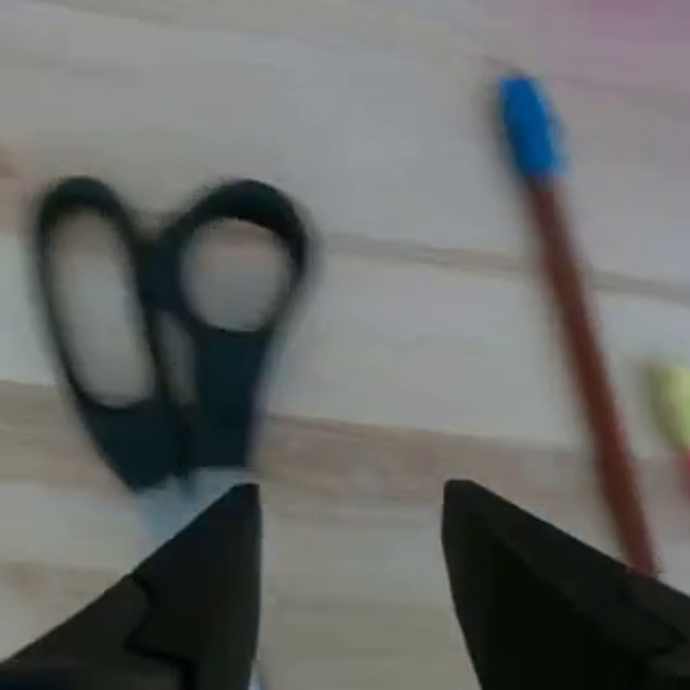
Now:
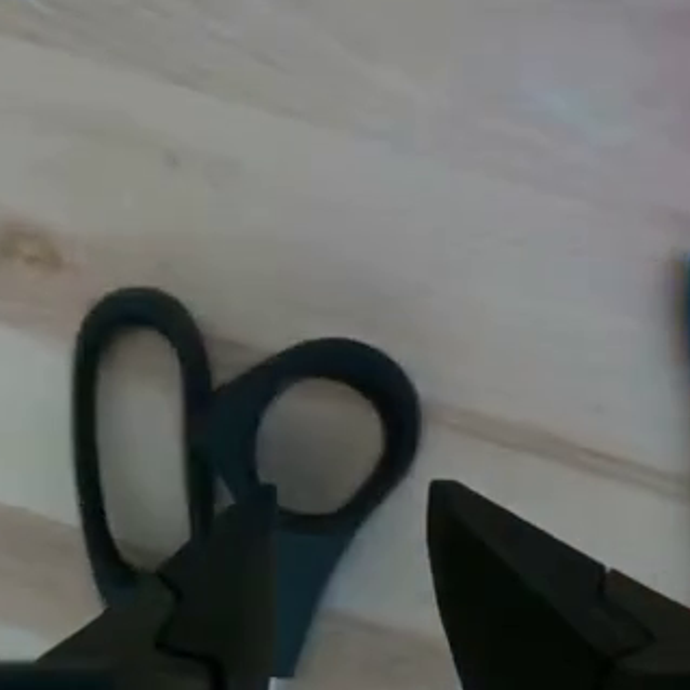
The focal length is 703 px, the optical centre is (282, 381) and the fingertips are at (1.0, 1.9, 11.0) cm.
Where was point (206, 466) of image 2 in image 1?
[150, 308]
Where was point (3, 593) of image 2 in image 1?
[2, 455]
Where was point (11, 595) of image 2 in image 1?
[10, 455]
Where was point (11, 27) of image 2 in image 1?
out of view
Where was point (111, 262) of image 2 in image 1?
[42, 158]
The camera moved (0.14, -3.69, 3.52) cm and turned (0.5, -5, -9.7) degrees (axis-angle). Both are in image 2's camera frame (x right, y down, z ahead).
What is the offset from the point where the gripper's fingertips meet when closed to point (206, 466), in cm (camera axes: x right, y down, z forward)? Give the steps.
Match in image 1: (150, 308)
Lens distortion: small
With the camera's turn undone = (150, 308) rotated by (-0.5, 5, 9.7) degrees = (226, 299)
Shift in y = 299 - 466 = -167 px
Pixels from centre = 299 - 381 = -82 px
Depth = (focal length * move down - pixels from centre * move ahead) / shift = (703 * (-3.69) - (-82) * 3.52) / (-167) = (-2594.07 - (-288.64)) / (-167) = -2305.43 / (-167) = 13.8 cm
Right of the camera = (x - centre x) * depth / focal length = (206 - 282) * 13.8 / 703 = -1.5 cm
Down from the camera = (y - centre y) * depth / focal length = (466 - 381) * 13.8 / 703 = 1.7 cm
From the fingertips = (right, down, depth) - fingertips = (-1.5, 1.7, 13.8) - (1.0, 1.9, 11.0) = (-2.5, -0.2, 2.8) cm
Between the fingers? no
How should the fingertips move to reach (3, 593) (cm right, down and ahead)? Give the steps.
Match in image 1: (2, 455)
Lens distortion: small
With the camera's turn undone = (2, 455) rotated by (-0.5, 5, 9.7) degrees = (62, 417)
Shift in y = 417 - 593 = -176 px
Pixels from centre = 417 - 381 = 36 px
Depth = (focal length * move down - pixels from centre * move ahead) / shift = (703 * (-3.69) - 36 * 3.52) / (-176) = (-2594.07 - 126.72) / (-176) = -2720.79 / (-176) = 15.5 cm
Right of the camera = (x - centre x) * depth / focal length = (3 - 282) * 15.5 / 703 = -6.2 cm
Down from the camera = (y - centre y) * depth / focal length = (593 - 381) * 15.5 / 703 = 4.7 cm
From the fingertips = (right, down, depth) - fingertips = (-6.2, 4.7, 15.5) - (1.0, 1.9, 11.0) = (-7.2, 2.8, 4.5) cm
Between the fingers? no
